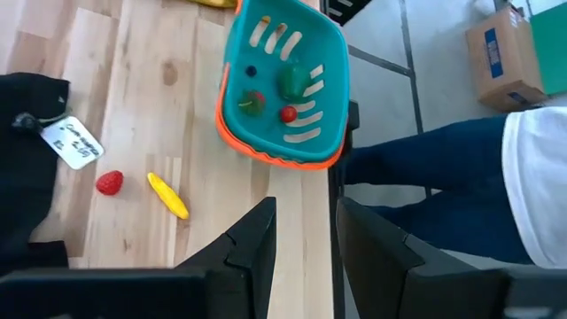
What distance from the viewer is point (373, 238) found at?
0.241 feet

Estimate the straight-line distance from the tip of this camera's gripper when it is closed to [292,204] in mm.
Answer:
318

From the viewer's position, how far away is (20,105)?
281 mm

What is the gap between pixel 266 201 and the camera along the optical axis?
0.10 m

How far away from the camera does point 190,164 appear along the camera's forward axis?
0.36 meters

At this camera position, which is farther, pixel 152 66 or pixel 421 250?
pixel 152 66

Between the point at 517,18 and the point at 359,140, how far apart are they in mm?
2370

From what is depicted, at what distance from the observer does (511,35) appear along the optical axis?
2564 millimetres

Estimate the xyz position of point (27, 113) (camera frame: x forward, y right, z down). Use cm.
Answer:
(27.4, -24.9, -4.7)

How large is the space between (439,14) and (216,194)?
3.10 metres

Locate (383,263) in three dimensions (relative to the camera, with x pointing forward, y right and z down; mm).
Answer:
(69, 24, 24)

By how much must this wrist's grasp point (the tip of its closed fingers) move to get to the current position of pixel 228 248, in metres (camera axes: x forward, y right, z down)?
(-0.044, -0.023, 0.001)

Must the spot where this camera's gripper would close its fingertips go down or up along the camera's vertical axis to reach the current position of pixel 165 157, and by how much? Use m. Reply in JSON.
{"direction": "up", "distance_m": 0.025}

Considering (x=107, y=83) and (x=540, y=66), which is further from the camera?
(x=540, y=66)

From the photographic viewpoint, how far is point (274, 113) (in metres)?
0.44

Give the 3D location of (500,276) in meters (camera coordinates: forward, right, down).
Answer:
(0.037, 0.028, 0.015)

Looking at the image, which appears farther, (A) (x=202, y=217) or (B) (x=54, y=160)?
(A) (x=202, y=217)

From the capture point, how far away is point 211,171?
37.4cm

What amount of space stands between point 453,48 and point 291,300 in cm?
301.4

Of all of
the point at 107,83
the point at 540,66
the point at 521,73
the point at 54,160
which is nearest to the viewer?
the point at 54,160

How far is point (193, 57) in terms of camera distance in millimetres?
395

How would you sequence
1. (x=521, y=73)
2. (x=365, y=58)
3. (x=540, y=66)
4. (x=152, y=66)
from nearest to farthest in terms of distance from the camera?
(x=152, y=66)
(x=365, y=58)
(x=521, y=73)
(x=540, y=66)

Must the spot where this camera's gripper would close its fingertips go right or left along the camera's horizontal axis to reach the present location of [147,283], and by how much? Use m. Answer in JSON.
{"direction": "left", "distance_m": 0.027}

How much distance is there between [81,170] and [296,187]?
0.882 ft

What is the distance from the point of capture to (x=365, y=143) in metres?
1.77

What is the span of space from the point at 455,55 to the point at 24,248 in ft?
10.48

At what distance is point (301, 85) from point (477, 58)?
309.3cm
